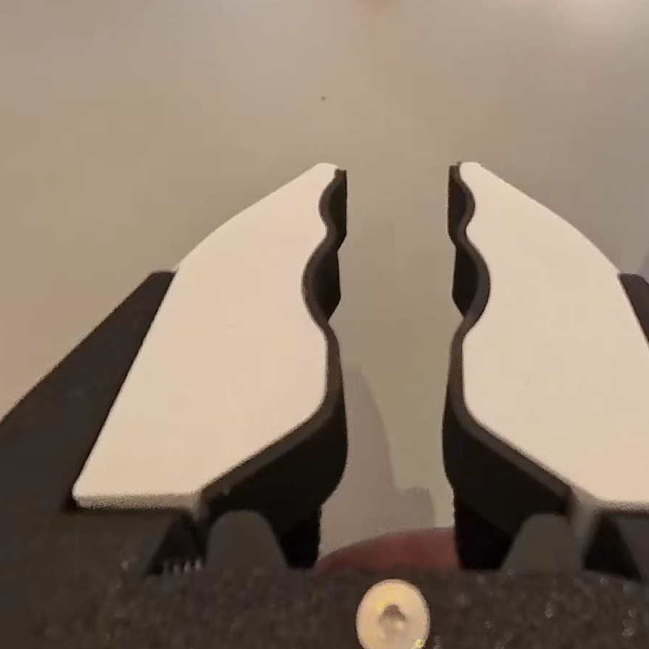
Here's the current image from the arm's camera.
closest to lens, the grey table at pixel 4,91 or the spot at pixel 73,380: The spot at pixel 73,380
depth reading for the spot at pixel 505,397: 7.4 cm
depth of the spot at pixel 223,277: 9.5 cm
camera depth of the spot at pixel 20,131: 25.3 cm
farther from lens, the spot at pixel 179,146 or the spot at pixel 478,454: The spot at pixel 179,146
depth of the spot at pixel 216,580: 5.9 cm
